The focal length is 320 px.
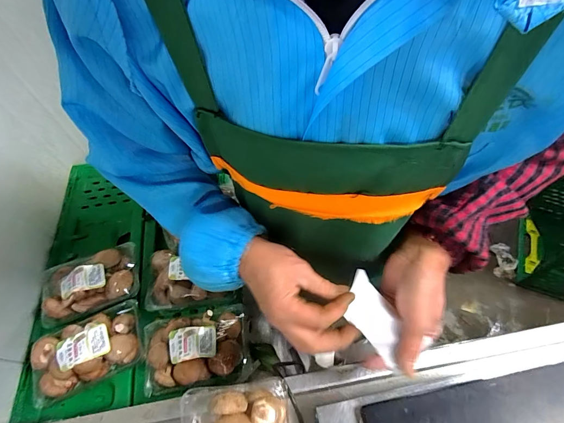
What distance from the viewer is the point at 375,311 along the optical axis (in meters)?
0.358

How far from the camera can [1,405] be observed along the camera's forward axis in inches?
21.94

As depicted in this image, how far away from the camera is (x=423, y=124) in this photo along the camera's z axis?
8.41 inches

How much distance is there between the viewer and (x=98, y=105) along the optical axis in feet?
0.935

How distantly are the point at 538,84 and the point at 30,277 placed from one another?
0.890m

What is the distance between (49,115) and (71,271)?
49.9cm

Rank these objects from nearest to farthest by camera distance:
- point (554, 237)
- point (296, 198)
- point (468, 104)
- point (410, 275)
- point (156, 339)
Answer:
point (468, 104) → point (296, 198) → point (410, 275) → point (156, 339) → point (554, 237)

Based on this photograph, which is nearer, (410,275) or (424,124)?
(424,124)

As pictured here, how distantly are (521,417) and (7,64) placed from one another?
1157 millimetres

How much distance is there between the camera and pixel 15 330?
2.024ft

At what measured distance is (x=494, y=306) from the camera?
3.795ft

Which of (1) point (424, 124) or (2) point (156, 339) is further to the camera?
(2) point (156, 339)

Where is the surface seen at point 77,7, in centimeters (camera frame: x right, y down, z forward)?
(-12.9, -12.8, 20.0)

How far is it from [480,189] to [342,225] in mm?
142

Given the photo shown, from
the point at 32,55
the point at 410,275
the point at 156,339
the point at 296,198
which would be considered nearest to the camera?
the point at 296,198

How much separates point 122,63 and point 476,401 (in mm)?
463

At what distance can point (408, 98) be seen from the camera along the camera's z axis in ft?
0.661

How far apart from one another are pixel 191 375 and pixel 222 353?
0.060 metres

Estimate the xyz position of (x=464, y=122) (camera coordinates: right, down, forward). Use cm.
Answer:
(12.0, -5.9, 20.9)

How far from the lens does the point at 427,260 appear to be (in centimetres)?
33.3

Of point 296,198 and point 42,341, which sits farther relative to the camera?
point 42,341

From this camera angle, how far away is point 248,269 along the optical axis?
342mm

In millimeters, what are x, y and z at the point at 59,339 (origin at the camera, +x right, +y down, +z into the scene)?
(-394, 228, 571)
